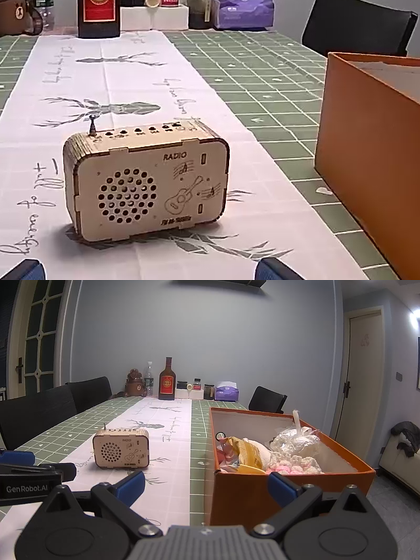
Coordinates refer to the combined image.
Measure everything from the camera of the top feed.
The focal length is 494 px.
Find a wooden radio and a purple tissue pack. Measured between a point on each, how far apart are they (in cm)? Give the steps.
Wooden radio: at (145, 190), depth: about 34.3 cm
Purple tissue pack: at (244, 10), depth: about 118.8 cm
Difference in the image plane: about 44.8 cm
Depth difference = 118.8 - 34.3 = 84.5 cm
Distance = sqrt(difference in the image plane^2 + depth difference^2) = sqrt(44.8^2 + 84.5^2) = 95.6 cm
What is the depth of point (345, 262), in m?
0.327
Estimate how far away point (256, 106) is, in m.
0.652
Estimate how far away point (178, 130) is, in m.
0.358
